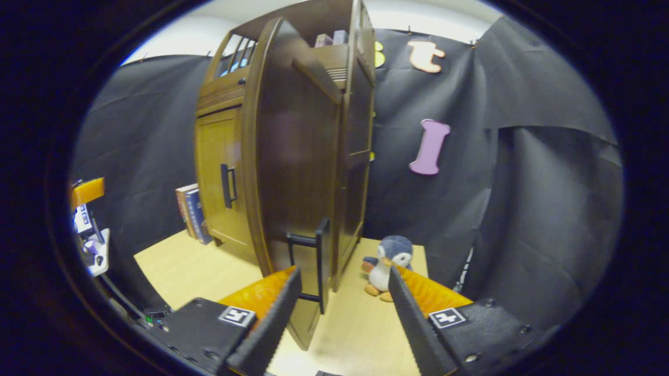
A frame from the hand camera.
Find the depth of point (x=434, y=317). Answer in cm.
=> I'd estimate 5.5cm.
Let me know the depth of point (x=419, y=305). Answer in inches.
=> Approximately 2.8in.
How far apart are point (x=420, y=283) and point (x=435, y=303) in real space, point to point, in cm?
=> I get 2.5cm.
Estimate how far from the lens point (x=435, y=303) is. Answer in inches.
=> Roughly 2.8in.
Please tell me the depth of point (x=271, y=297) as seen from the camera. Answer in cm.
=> Depth: 8.2cm.
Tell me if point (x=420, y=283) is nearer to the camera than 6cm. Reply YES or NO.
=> NO
